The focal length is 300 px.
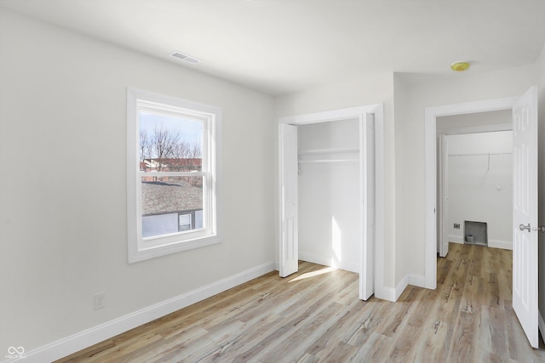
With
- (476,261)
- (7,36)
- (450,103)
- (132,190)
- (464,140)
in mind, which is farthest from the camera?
(464,140)

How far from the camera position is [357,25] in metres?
2.24

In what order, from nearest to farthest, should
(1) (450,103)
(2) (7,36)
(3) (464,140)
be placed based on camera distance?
(2) (7,36) < (1) (450,103) < (3) (464,140)

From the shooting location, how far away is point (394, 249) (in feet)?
10.7

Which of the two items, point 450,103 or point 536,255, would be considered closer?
point 536,255

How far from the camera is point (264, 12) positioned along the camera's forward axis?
2.06 metres

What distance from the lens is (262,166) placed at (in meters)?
4.09

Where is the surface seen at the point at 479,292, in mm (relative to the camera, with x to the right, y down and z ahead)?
(2410, 1297, 3432)

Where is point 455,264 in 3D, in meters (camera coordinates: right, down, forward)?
(2.78, 1.27, 4.50)

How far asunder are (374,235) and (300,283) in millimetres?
1134

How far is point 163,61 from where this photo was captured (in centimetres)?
290

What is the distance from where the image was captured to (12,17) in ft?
6.67

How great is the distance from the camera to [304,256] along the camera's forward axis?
4.75 meters

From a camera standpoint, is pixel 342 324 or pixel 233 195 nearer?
pixel 342 324

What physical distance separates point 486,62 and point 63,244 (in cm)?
415

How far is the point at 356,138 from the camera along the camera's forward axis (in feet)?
13.6

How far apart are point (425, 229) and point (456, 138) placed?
3.24 meters

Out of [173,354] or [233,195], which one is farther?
[233,195]

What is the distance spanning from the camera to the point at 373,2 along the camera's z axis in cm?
193

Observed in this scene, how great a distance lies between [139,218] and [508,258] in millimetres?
5507

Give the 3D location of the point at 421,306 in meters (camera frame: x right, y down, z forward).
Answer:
(1.57, 1.32, 3.11)

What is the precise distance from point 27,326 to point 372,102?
3690 mm

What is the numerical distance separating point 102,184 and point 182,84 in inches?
50.9
